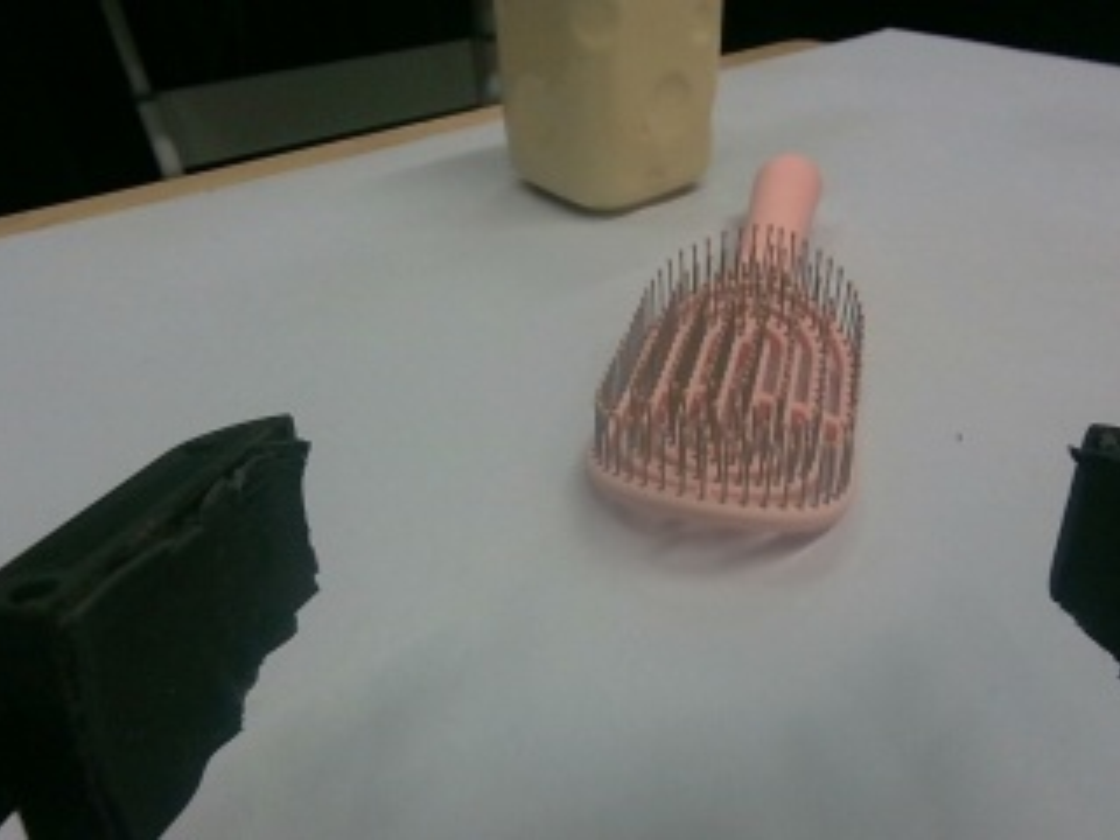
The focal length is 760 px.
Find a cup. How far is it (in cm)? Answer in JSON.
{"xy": [610, 92], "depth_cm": 31.9}
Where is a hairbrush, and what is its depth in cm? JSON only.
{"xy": [736, 376], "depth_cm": 22.3}
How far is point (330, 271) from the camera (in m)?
0.316
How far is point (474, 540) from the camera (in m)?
0.196
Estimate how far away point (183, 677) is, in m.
0.067
